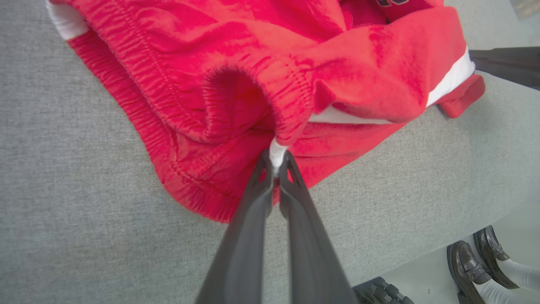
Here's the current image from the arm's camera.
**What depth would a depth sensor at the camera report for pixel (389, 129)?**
6.5 in

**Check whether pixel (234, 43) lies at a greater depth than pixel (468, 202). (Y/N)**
N

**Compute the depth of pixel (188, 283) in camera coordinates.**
5.1 in

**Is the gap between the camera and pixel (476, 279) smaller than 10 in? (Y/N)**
N

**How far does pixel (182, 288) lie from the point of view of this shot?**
5.0 in

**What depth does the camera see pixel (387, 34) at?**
5.5 in

